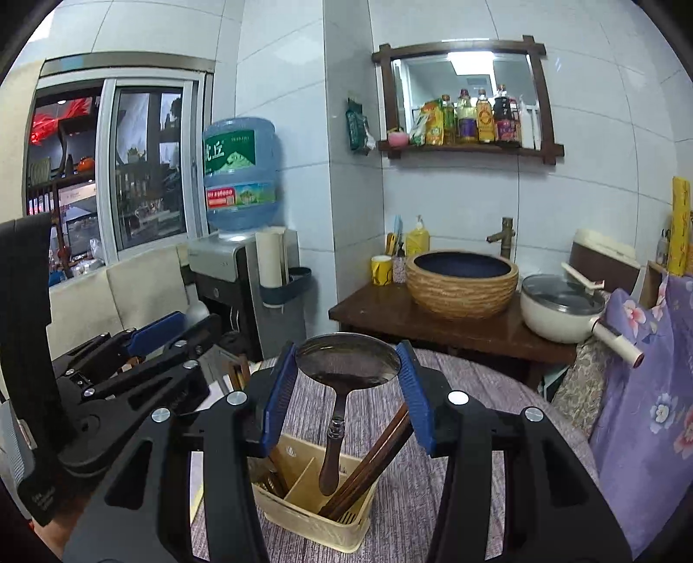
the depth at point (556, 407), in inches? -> 20.6 inches.
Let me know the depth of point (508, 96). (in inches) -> 26.3 inches.
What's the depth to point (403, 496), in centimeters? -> 27.3 centimeters.
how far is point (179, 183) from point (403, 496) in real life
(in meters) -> 1.195 meters.
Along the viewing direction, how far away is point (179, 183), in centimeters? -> 88.2 centimeters.
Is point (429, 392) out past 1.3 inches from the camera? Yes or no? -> Yes.
